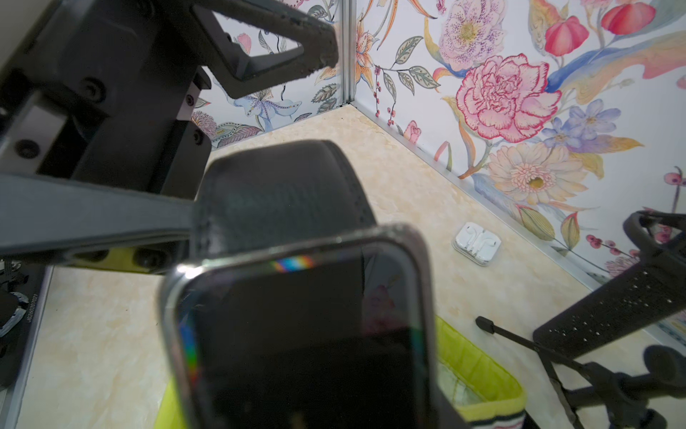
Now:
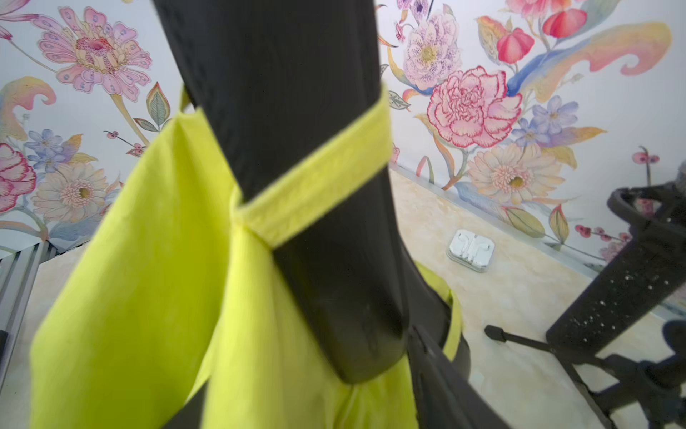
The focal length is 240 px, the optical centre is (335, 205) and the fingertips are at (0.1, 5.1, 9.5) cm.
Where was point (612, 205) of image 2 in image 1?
[628, 228]
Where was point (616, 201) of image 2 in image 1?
[633, 225]
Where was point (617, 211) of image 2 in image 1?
[631, 235]
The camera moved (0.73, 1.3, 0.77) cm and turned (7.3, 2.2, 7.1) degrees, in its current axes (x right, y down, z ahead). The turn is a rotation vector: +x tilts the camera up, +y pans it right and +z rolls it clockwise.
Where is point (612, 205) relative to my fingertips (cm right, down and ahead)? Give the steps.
In image 1: (628, 228)
Lens distortion: small, but non-square pixels can throw off triangulation
Estimated depth ≈ 20.5 cm
Right of the camera = (x − centre x) × depth / focal length = (612 − 335) × 20.5 / 240 = 23.7 cm
Down from the camera = (y − centre y) × depth / focal length = (205 − 205) × 20.5 / 240 = 0.0 cm
From the fingertips = (right, down, depth) − fingertips = (23.7, 0.0, 20.5) − (0.1, 5.1, 9.5) = (23.6, -5.1, 11.0) cm
Between the fingers? no
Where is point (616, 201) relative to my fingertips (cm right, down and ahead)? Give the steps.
In image 1: (633, 225)
Lens distortion: small, but non-square pixels can throw off triangulation
Estimated depth ≈ 20.3 cm
Right of the camera = (x − centre x) × depth / focal length = (616 − 335) × 20.3 / 240 = 23.8 cm
Down from the camera = (y − centre y) × depth / focal length = (201 − 205) × 20.3 / 240 = -0.3 cm
From the fingertips = (right, down, depth) − fingertips = (23.8, -0.3, 20.3) − (0.1, 5.1, 9.5) = (23.7, -5.4, 10.8) cm
Between the fingers? no
